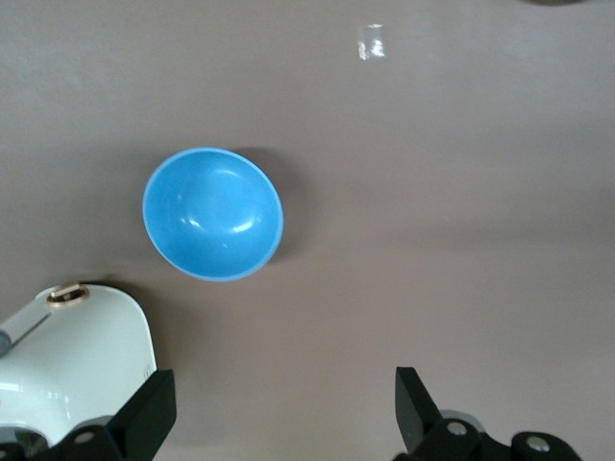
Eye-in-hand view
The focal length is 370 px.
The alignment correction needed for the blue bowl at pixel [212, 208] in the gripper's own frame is 3.8 in to the left and 2.7 in up.
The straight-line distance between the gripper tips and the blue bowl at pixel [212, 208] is 10.7 in.
